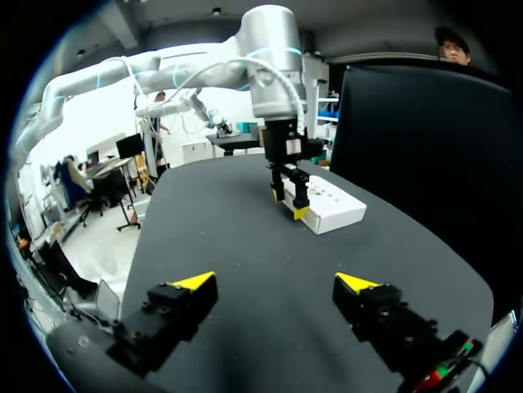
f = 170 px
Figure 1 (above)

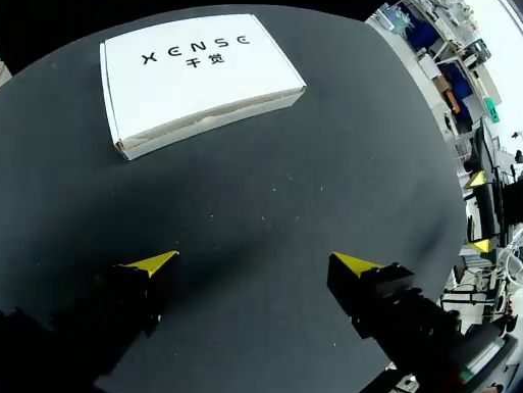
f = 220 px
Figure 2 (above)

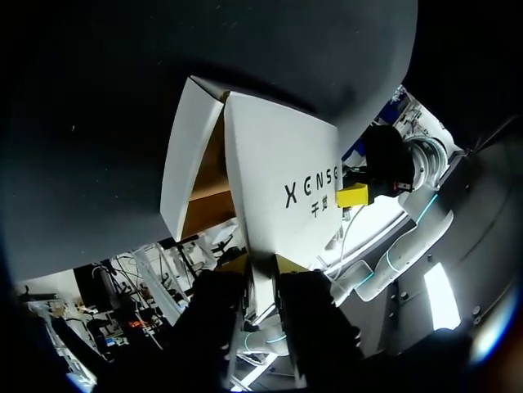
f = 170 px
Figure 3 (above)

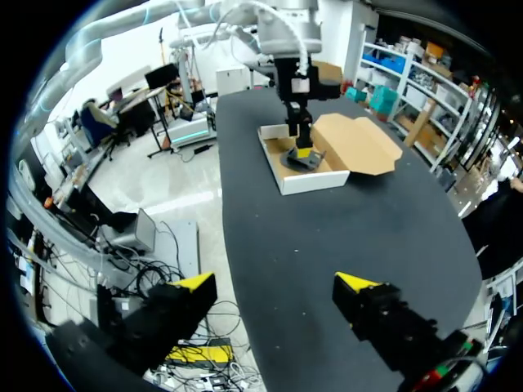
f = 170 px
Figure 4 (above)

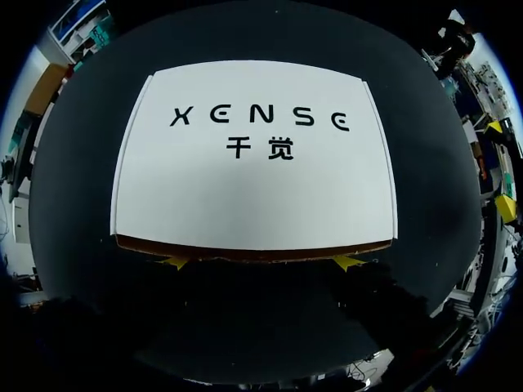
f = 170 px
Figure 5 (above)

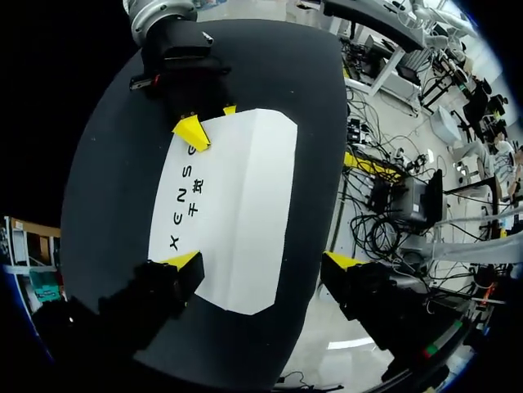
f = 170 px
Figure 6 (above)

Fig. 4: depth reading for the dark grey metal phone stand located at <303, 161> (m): 0.35
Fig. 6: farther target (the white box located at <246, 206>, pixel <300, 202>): pixel <300, 202>
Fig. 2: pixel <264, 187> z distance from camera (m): 0.22
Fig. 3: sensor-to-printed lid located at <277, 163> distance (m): 0.11
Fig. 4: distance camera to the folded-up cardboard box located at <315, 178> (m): 0.31
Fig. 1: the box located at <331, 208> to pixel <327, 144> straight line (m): 3.39
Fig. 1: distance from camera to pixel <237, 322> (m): 0.18
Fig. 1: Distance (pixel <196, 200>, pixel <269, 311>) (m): 0.36
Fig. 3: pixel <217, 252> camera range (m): 3.46
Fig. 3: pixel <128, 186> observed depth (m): 0.11
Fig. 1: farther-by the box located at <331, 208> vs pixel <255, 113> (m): 0.08
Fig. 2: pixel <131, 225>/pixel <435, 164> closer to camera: pixel <131, 225>
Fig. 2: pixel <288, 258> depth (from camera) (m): 0.21
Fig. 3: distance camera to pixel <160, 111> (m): 0.09
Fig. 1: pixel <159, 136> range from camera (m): 1.54
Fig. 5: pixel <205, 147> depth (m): 0.08
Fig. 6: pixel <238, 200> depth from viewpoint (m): 0.14
